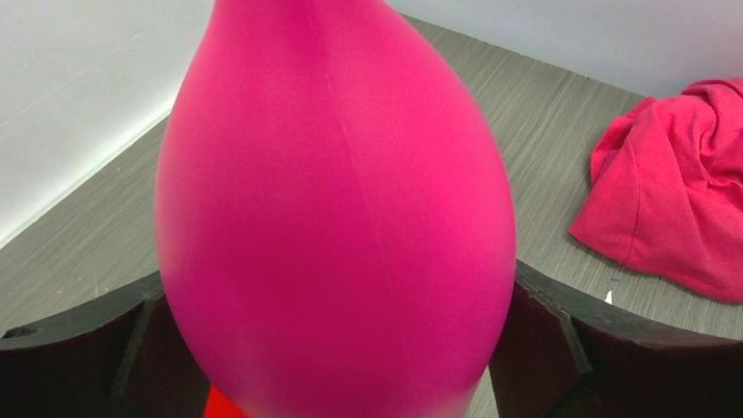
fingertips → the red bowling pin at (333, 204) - 83 mm
